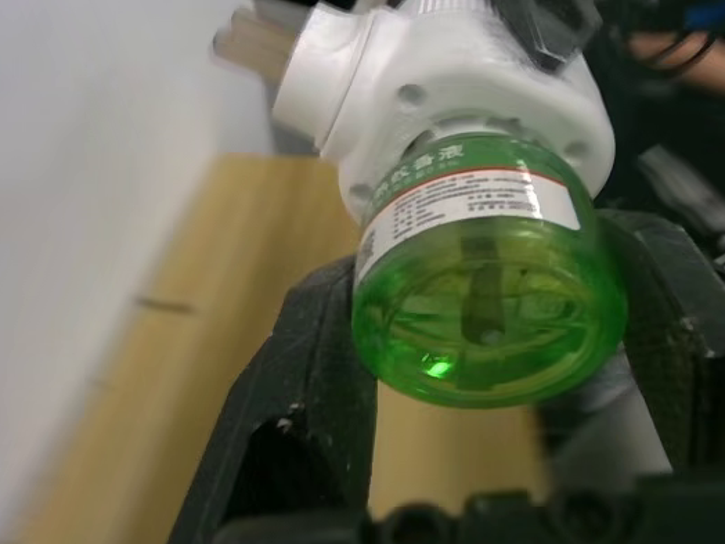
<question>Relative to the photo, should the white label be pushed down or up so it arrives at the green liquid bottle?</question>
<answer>down</answer>
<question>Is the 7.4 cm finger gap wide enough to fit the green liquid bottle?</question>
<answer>Yes.</answer>
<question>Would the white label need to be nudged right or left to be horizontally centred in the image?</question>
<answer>left</answer>
